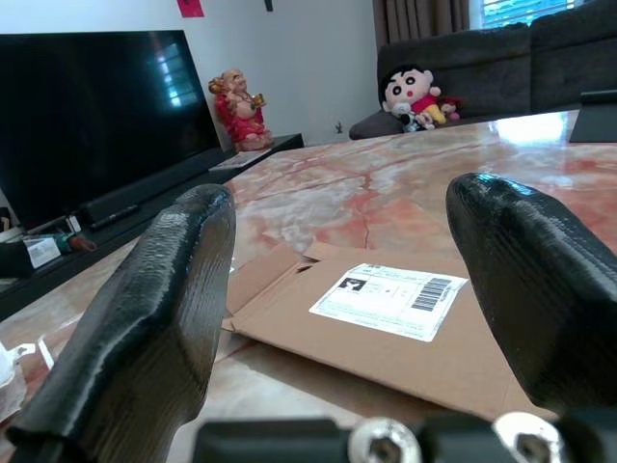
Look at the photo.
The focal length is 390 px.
The z-distance from the camera to the spot at x=566, y=394 is 0.063m.
The spot at x=416, y=253 is at a depth of 0.380m.
The distance of the spot at x=435, y=224 from the spot at x=72, y=235 is about 1.120m.
Measured from the camera, the spot at x=435, y=224 is 0.429m away.
In this image, the depth of the spot at x=414, y=156 is roughly 0.693m.
The spot at x=72, y=235 lies at roughly 1.171m from the camera.
The picture puts the spot at x=405, y=285 at a depth of 0.313m.
